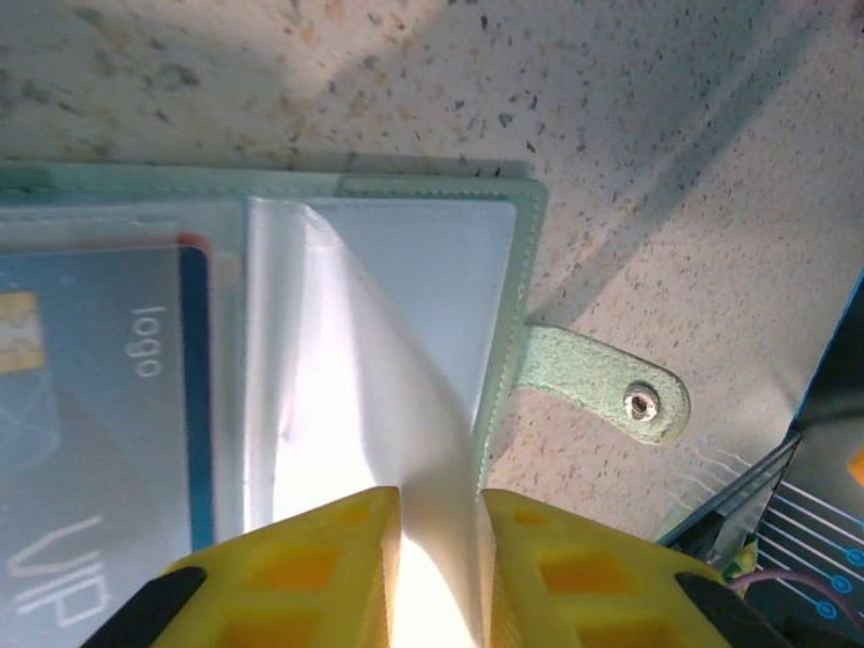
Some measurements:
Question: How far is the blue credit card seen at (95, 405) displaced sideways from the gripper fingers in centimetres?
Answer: left: 5.0

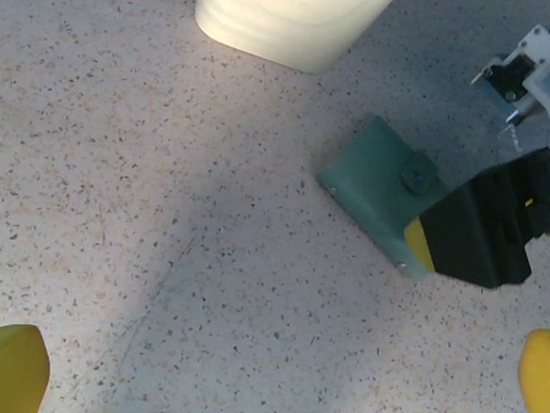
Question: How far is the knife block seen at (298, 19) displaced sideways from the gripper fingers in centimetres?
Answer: right: 1.0

